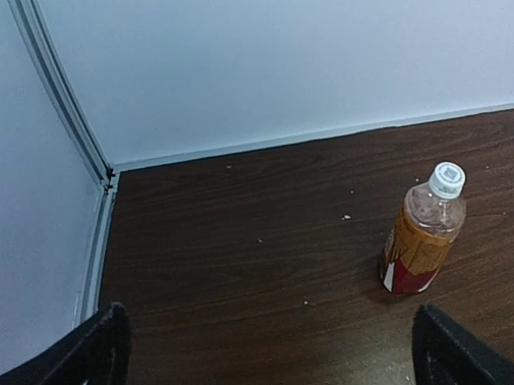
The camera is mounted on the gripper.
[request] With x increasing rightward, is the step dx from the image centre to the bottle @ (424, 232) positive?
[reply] yes
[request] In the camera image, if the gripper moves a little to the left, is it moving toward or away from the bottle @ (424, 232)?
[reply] away from
